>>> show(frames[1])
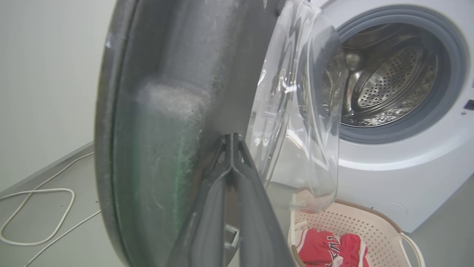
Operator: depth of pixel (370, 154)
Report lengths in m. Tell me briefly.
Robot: Estimated at 0.528m.
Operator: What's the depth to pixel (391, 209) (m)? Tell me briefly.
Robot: About 0.571m.
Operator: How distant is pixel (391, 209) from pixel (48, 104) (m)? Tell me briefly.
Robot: 1.293m
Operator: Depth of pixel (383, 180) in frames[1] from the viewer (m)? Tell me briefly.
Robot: It's about 0.532m away.
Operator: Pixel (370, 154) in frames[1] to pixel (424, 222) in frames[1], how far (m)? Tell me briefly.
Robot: Roughly 0.439m in a straight line.
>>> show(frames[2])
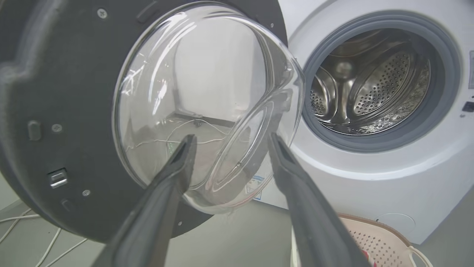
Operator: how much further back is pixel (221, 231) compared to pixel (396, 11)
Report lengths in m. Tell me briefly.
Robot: Approximately 0.275m.
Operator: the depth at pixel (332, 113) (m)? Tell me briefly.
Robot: 0.846m or so.
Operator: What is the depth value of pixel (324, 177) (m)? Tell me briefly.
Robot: Looks like 0.555m.
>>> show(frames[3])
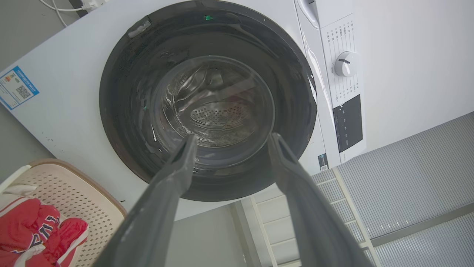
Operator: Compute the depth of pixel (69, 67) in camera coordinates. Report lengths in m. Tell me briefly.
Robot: Its depth is about 0.377m.
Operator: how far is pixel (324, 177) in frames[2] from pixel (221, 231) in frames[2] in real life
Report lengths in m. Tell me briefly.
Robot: roughly 0.388m
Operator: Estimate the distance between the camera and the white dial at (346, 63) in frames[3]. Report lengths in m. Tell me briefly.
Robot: Looks like 0.410m.
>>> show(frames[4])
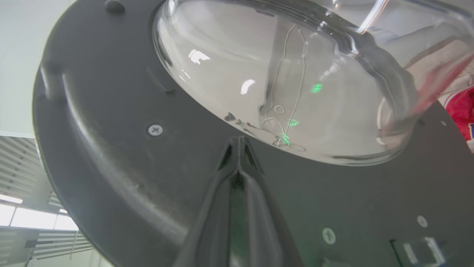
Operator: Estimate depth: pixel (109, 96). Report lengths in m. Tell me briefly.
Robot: Its depth is about 0.131m.
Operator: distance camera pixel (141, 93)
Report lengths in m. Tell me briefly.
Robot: Roughly 0.140m from the viewpoint.
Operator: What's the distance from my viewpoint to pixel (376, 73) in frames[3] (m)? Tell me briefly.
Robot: Roughly 0.458m.
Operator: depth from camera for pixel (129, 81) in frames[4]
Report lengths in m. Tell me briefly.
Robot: About 0.143m from the camera.
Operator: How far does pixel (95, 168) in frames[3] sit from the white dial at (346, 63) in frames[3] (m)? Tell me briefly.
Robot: It's about 0.712m.
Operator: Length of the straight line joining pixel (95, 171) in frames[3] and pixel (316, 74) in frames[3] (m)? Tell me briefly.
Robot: Around 0.650m, point to point.
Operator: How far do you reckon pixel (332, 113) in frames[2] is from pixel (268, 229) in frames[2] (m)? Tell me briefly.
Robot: ~0.580m
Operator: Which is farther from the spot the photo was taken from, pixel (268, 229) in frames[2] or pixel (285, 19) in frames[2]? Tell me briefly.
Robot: Pixel (268, 229) in frames[2] is further away.
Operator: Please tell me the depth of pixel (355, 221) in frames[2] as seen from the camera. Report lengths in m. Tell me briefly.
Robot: Around 0.505m.
